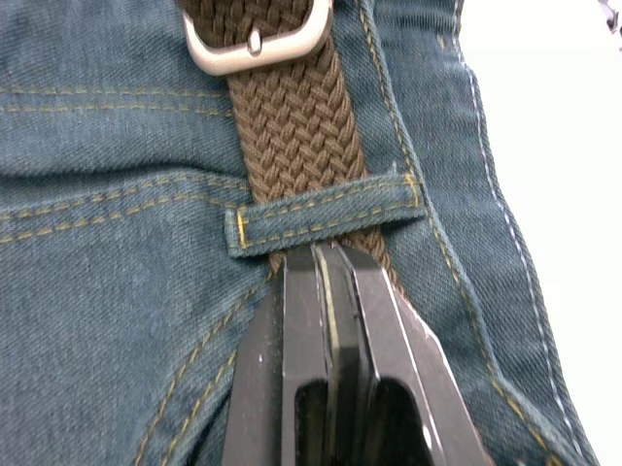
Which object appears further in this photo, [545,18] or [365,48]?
[545,18]

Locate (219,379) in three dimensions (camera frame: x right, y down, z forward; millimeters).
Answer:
(-17, 29, 74)

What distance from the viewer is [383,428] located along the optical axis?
0.195 feet

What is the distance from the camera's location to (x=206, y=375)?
75mm

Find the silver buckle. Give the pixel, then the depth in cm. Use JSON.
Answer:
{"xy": [259, 44], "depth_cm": 9.3}

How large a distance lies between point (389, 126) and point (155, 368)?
82 millimetres

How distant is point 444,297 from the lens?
0.295 feet

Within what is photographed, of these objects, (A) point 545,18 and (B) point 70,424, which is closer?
(B) point 70,424

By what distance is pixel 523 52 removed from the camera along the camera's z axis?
0.415 ft

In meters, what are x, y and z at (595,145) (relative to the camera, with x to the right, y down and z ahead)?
(0.092, -0.027, 0.119)

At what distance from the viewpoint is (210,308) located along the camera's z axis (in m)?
0.086

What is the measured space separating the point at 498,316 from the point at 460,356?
0.048 ft

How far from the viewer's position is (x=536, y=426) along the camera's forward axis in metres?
0.076

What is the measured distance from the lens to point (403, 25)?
0.120 meters

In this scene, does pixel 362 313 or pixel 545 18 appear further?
pixel 545 18

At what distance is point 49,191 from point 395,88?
0.317 feet

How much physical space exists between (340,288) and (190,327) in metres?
0.035

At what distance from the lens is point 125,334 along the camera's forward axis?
0.274 ft
